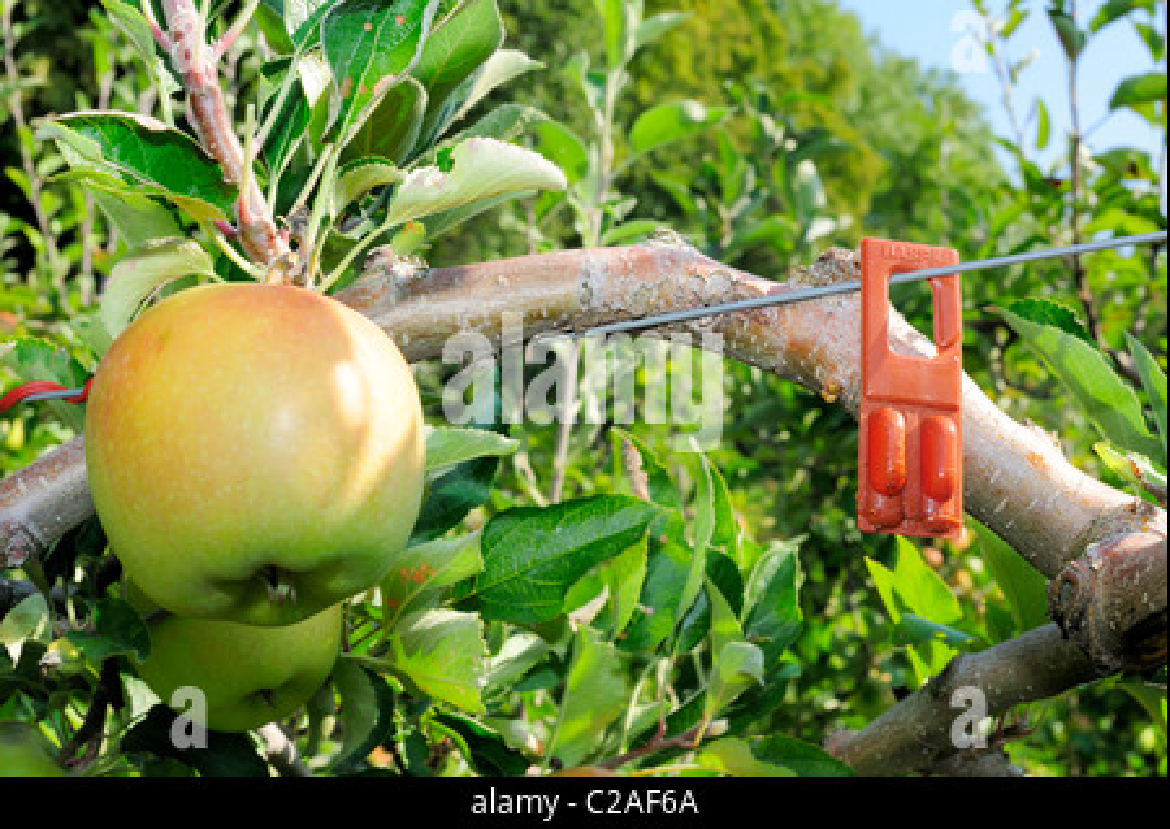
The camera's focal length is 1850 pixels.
- the green apple near (253, 453) est. width (cm): 8
- distance from camera to the thick branch near (776, 346) (cm): 49
- the thick branch near (776, 346) width, estimated (cm): 4
- larger camera distance the tree branch near (942, 710) or the green leaf near (146, 159): tree branch
